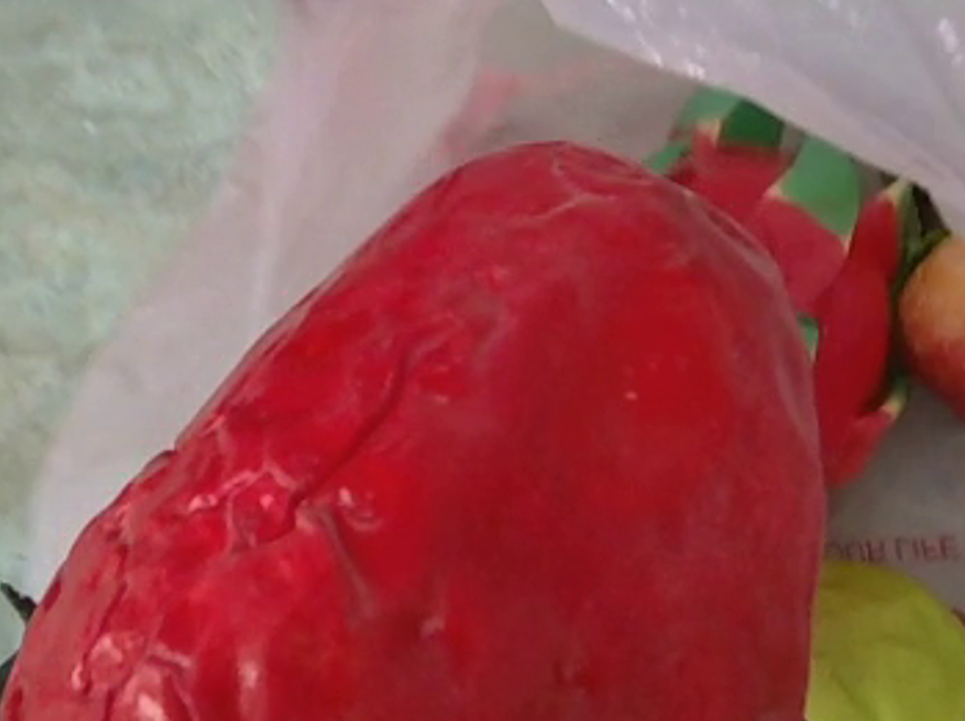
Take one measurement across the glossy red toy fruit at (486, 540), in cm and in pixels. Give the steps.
Physical span ≈ 5.1 cm
Opposite edges: (78, 540), (819, 540)
Apparent span = 819 - 78 = 741 px
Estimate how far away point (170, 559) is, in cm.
6.5
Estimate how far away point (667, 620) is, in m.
0.066
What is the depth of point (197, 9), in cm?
50.2
